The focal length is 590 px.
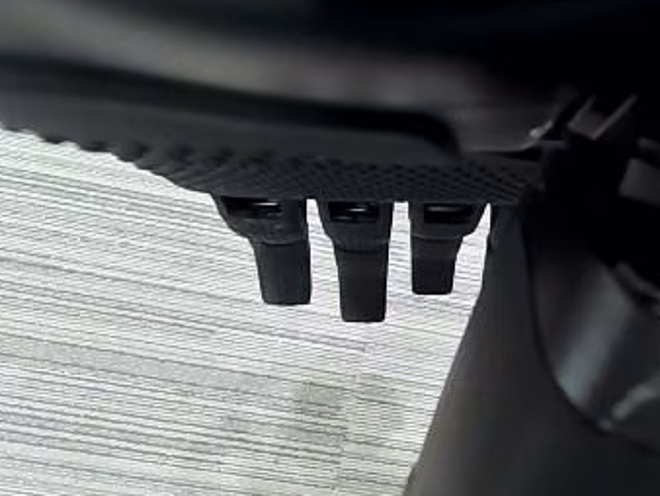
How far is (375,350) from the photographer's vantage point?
621 millimetres

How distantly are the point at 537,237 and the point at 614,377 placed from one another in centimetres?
1.9

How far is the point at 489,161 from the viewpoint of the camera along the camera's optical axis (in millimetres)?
72

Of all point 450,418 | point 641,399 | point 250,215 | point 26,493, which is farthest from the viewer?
point 26,493

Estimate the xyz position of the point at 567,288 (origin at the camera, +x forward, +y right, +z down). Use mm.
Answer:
(63, 27, 4)

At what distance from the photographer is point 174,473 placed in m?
0.58

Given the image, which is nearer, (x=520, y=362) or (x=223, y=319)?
(x=520, y=362)

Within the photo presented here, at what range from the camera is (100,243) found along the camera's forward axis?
0.67 meters

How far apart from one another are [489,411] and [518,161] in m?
0.03

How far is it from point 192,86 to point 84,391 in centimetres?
60.4

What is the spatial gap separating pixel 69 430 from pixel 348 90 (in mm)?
611

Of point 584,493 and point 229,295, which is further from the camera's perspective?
point 229,295

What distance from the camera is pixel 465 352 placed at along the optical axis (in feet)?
0.27

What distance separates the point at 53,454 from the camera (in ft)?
1.93

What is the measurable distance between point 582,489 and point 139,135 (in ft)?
0.21

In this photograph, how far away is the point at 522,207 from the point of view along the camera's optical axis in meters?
0.07

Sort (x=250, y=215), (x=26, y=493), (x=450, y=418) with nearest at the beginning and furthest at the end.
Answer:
(x=450, y=418) → (x=250, y=215) → (x=26, y=493)

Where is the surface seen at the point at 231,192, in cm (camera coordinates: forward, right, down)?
(9.3, -1.4, -0.8)

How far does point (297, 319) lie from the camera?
633 millimetres

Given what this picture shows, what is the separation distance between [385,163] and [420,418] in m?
0.56

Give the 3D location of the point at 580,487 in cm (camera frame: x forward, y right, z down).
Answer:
(6.4, 2.9, 2.8)

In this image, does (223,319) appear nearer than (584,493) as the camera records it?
No

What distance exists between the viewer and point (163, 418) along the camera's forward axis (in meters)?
0.60
